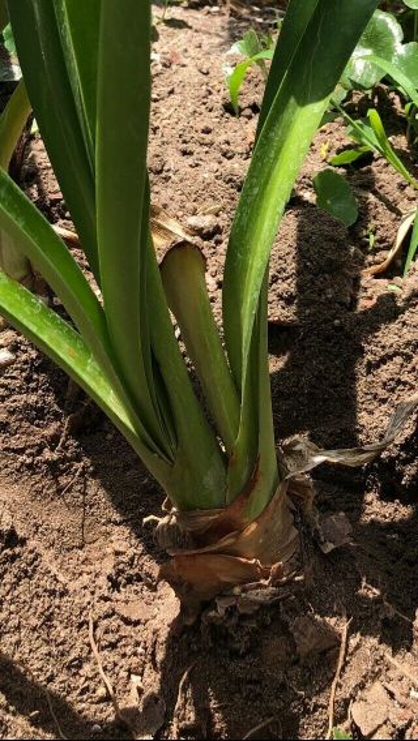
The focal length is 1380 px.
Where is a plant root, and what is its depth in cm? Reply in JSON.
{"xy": [337, 677], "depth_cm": 92.8}
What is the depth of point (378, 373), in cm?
109.2
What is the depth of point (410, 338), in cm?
109.8
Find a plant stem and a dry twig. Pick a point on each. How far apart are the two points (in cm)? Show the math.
Plant stem: at (200, 335), depth: about 88.2 cm
Dry twig: at (105, 676), depth: about 95.3 cm
Gap in the image plane: about 24.3 cm
Depth gap = 95.3 - 88.2 = 7.1 cm
Straight-line distance = sqrt(gap in the image plane^2 + depth gap^2) = sqrt(24.3^2 + 7.1^2) = 25.3 cm
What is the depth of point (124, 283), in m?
0.789
